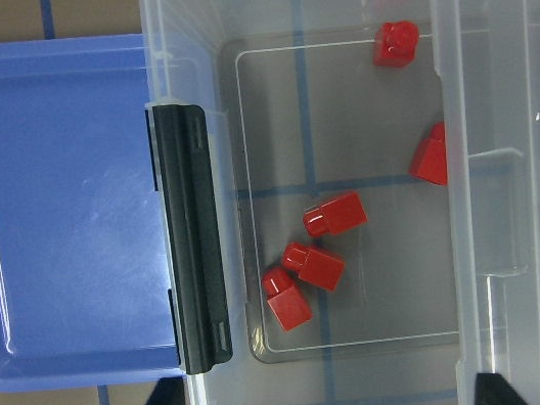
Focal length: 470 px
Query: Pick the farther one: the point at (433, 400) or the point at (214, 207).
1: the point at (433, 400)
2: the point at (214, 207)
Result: 1
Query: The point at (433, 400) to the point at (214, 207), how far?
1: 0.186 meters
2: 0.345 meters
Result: 2
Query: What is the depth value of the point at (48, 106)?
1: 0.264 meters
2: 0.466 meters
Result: 2
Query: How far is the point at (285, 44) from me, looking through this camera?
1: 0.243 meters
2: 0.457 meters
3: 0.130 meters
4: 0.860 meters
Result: 2
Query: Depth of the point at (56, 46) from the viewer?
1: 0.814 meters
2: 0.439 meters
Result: 2
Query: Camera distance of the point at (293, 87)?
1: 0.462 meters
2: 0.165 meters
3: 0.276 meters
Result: 1
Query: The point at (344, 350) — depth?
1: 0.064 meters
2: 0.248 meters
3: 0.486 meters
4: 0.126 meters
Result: 3
